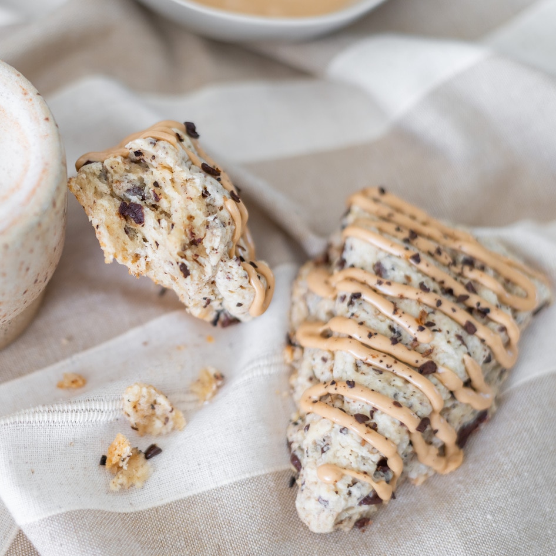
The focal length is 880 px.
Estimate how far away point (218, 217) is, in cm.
22.7
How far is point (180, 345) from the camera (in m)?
0.259
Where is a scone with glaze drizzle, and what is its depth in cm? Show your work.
Position in the image: (395, 355)
Edge pixels: (325, 531), (447, 228)
Span in pixels = sqrt((447 - 325)^2 + (531 - 228)^2) = 327 px
Physical span ≈ 8.8 cm
Distance = focal length * physical span / span in pixels = 880 * 8.8 / 327 = 23.7 cm
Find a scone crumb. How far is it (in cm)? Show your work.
Position in the image: (150, 411)
Edge pixels: (123, 393), (181, 429)
Span in pixels = sqrt((181 - 123)^2 + (429 - 393)^2) = 68 px
Physical span ≈ 1.9 cm
Distance = focal length * physical span / span in pixels = 880 * 1.9 / 68 = 24.6 cm
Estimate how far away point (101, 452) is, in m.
0.235
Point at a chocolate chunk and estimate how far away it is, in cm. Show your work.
Position in the image: (470, 428)
Edge pixels: (456, 444), (486, 411)
Span in pixels = sqrt((486 - 456)^2 + (444 - 411)^2) = 45 px
Physical span ≈ 1.3 cm
Distance = focal length * physical span / span in pixels = 880 * 1.3 / 45 = 25.4 cm
